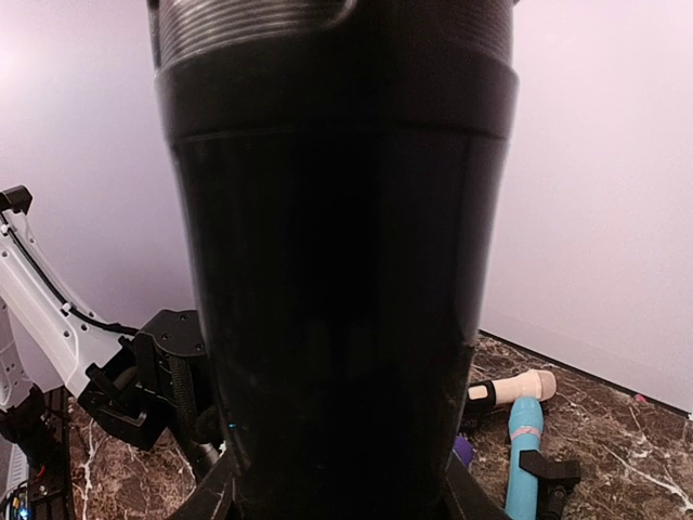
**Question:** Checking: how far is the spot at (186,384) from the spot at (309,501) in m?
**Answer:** ~0.196 metres

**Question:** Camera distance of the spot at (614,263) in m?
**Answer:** ~0.416 metres

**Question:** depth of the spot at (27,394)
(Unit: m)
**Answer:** ~0.376 metres

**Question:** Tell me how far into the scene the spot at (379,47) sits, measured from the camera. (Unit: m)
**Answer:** ~0.038 metres

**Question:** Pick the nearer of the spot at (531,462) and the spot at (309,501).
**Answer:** the spot at (309,501)

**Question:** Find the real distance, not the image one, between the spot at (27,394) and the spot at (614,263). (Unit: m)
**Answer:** ~0.847 metres

